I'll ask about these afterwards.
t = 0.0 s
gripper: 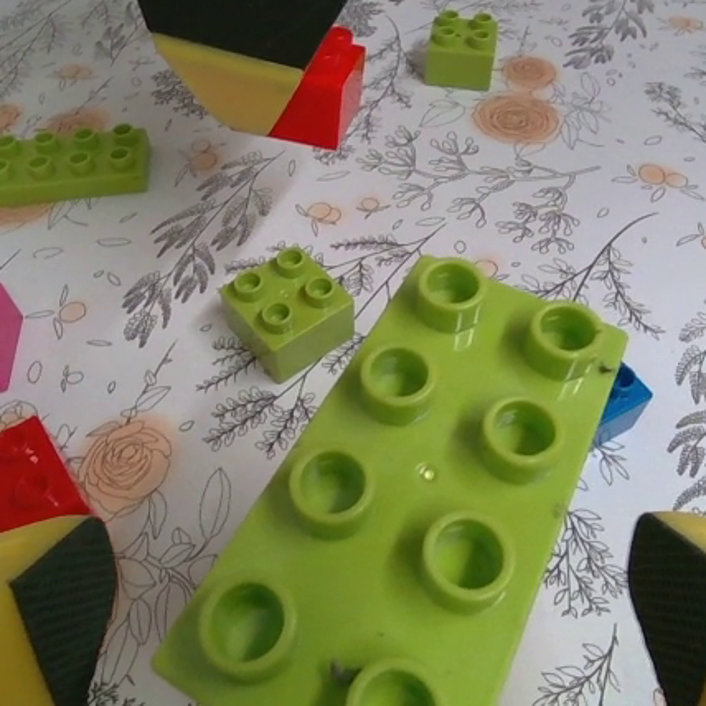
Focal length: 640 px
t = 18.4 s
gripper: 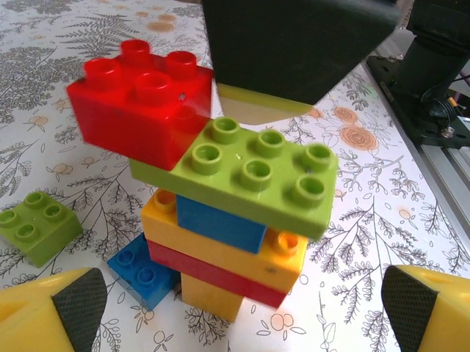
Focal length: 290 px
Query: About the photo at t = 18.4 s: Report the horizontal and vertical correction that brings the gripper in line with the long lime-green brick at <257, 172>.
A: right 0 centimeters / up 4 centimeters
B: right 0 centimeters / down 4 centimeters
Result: A
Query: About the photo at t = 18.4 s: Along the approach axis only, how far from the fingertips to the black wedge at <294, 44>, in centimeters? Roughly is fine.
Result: 2 centimeters
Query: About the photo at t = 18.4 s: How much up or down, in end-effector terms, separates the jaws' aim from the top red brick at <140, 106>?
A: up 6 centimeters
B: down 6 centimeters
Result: A
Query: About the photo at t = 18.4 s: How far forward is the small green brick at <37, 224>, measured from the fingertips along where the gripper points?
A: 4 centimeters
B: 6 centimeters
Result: B
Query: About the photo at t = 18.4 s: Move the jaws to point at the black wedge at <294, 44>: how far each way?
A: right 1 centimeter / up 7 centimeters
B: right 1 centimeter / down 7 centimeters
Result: A
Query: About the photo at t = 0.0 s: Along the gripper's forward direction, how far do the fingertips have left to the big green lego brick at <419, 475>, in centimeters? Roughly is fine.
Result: 1 centimeter
